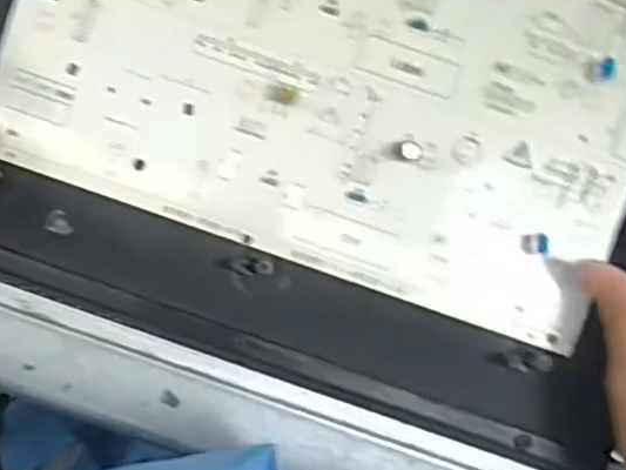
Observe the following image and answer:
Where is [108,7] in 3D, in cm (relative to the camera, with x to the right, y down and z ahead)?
(-9.4, -10.4, 33.9)

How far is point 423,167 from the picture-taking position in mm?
363

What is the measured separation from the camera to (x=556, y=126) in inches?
14.65

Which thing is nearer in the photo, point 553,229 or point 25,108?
point 25,108

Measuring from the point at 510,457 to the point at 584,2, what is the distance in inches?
8.20

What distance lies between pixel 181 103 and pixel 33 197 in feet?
0.27

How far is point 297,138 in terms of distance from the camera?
355mm

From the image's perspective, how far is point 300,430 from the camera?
34.7 centimetres

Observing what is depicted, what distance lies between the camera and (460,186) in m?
0.37

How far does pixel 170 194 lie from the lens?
34.4 centimetres

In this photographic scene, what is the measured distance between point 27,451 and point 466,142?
28.7 centimetres

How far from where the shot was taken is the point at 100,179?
340 mm

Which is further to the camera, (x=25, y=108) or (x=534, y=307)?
(x=534, y=307)

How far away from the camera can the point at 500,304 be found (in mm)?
371

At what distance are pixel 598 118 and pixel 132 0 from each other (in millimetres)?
219

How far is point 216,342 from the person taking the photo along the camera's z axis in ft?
1.13

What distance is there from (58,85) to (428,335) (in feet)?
0.68

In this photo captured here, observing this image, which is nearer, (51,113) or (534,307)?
(51,113)

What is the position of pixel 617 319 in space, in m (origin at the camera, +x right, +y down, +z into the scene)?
(0.126, 0.036, 0.349)

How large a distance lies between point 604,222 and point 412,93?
105mm

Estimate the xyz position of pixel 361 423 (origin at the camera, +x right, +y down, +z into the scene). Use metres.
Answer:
(0.021, 0.087, 0.353)
